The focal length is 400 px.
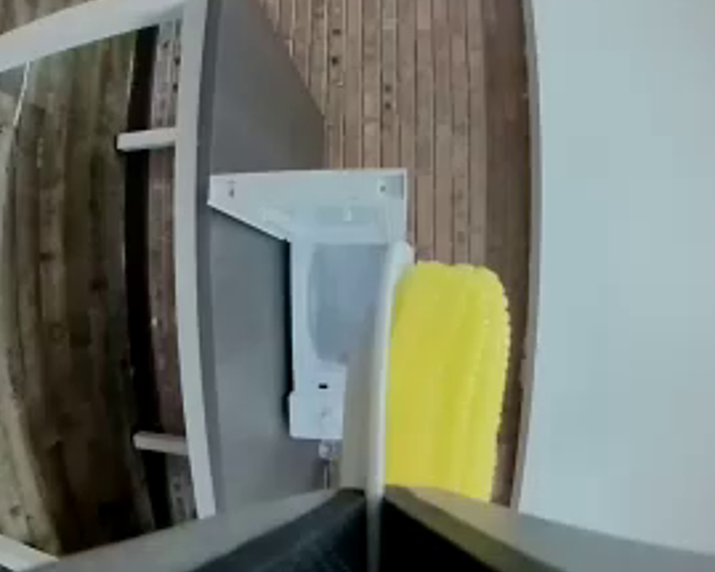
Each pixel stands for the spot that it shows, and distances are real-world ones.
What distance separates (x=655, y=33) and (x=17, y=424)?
225.6 centimetres

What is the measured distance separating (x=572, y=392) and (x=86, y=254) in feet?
5.281

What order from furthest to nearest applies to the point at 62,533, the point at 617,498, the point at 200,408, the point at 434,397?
the point at 617,498 → the point at 62,533 → the point at 200,408 → the point at 434,397

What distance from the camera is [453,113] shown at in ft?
4.003

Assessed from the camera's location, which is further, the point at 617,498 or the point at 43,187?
the point at 617,498

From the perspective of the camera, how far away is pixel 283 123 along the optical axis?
79.7 centimetres

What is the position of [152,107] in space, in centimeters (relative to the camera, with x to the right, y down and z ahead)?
(-75.3, -65.7, 133.1)

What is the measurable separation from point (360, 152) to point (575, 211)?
690 millimetres

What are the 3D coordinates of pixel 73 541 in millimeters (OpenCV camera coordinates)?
(-930, 814, 1008)

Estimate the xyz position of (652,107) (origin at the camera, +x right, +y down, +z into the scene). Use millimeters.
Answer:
(919, -572, 1028)

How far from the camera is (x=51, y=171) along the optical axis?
1007 millimetres

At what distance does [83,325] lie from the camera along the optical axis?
3.814 ft

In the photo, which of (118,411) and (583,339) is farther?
(118,411)

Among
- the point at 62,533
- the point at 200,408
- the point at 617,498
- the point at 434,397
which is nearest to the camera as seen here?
the point at 434,397

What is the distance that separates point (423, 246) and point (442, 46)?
2.210ft

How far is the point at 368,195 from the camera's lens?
1.491ft

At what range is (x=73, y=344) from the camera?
1.114 metres

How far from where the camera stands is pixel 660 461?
1.108 metres

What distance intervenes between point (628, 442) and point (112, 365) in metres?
1.796

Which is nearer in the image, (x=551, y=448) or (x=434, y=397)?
(x=434, y=397)

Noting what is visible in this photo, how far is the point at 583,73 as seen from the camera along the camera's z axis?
1.047 m

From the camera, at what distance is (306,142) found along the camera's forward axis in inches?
39.74

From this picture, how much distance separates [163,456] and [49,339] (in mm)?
661
